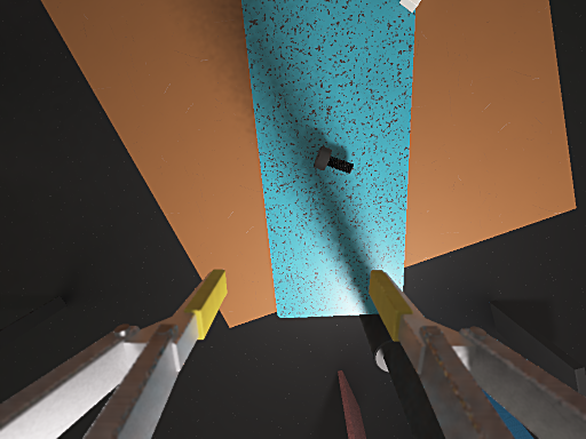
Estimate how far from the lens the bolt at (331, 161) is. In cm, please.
About 40.7 cm.
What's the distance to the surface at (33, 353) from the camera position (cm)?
It's 181.2 cm away.
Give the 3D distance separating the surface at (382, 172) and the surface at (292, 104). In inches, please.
Just about 7.9 in.
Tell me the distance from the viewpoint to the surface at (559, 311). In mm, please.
Approximately 1547 mm.
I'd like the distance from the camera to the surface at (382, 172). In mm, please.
That's 435 mm.
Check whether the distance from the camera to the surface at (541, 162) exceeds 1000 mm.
no
